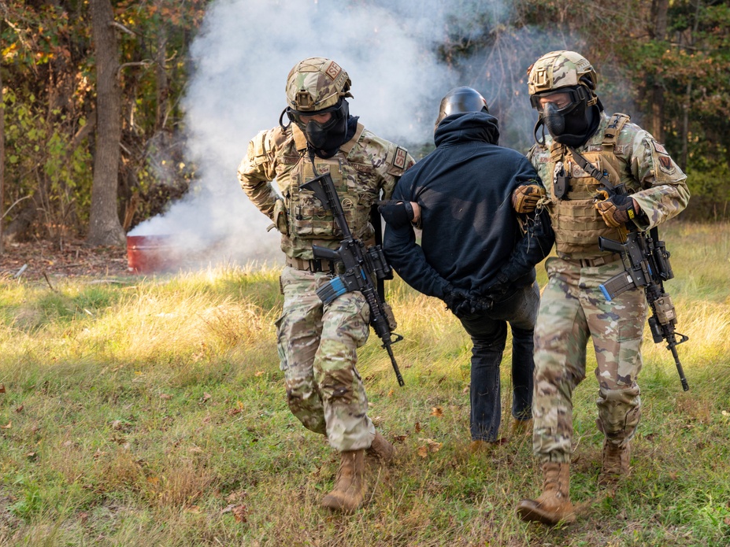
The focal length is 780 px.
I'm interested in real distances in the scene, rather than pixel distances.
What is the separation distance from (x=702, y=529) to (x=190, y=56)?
1464 centimetres

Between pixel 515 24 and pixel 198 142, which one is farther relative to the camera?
pixel 198 142

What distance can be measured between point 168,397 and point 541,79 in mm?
3461

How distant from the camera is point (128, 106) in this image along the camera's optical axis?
54.3 ft

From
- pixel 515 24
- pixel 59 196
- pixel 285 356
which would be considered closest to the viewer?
pixel 285 356

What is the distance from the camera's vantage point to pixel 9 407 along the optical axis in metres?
5.28

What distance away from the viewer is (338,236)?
3.97 metres

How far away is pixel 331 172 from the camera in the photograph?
12.8 feet

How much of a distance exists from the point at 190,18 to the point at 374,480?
35.6 feet

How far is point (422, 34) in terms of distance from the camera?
37.8ft

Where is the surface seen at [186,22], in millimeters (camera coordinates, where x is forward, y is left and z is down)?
(13072, 3018, -4241)

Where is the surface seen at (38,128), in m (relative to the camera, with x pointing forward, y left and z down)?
(14.67, 6.20, -2.75)

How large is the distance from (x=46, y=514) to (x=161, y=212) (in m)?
13.6

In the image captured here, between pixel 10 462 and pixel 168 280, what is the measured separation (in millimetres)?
4566

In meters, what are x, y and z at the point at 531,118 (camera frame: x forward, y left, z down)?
(12.39, -2.67, -2.48)

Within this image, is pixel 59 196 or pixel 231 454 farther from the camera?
pixel 59 196

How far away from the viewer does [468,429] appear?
465cm

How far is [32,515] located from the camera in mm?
3741

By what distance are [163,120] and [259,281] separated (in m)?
9.93

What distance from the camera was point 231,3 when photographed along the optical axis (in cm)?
1283

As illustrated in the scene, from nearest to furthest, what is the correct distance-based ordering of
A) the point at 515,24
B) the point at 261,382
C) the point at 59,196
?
1. the point at 261,382
2. the point at 515,24
3. the point at 59,196

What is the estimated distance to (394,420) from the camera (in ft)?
16.5

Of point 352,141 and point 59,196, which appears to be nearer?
point 352,141
